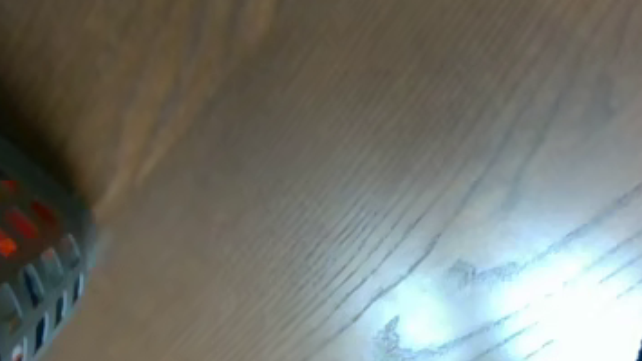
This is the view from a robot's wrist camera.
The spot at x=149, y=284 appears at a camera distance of 40.2cm.
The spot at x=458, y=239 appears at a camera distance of 36.3cm.
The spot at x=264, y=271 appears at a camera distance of 38.8cm.
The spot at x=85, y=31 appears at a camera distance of 35.4cm.
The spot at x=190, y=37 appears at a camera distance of 34.6cm.
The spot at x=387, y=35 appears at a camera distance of 33.1cm.
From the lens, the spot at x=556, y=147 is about 33.8cm away.
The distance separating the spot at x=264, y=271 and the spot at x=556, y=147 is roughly 19.6cm.
